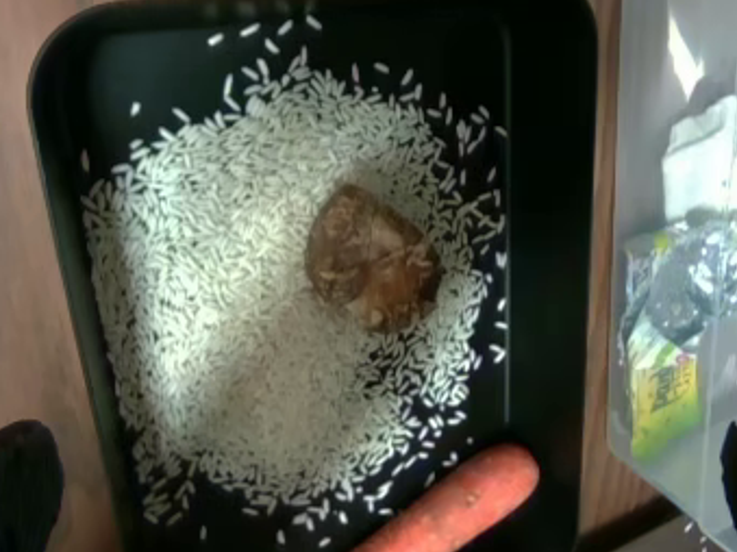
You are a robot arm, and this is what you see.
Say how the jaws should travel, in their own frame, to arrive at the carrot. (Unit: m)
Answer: right by 0.01 / down by 0.19 / forward by 0.15
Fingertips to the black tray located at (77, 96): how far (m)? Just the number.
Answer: 0.16
